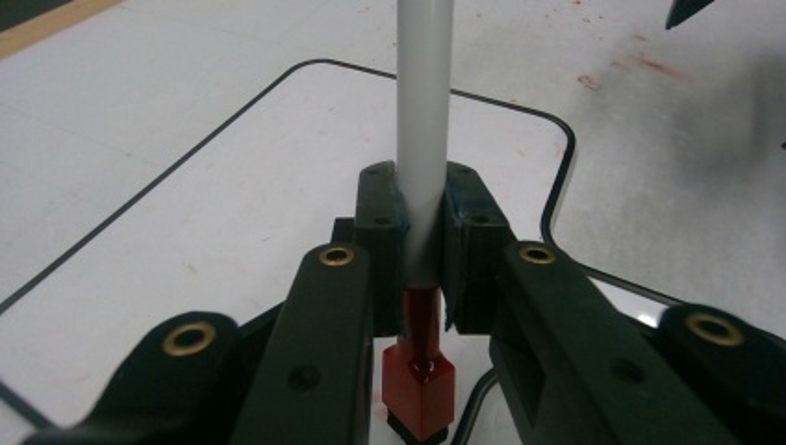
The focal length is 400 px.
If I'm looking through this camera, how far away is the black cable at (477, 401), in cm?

11.5

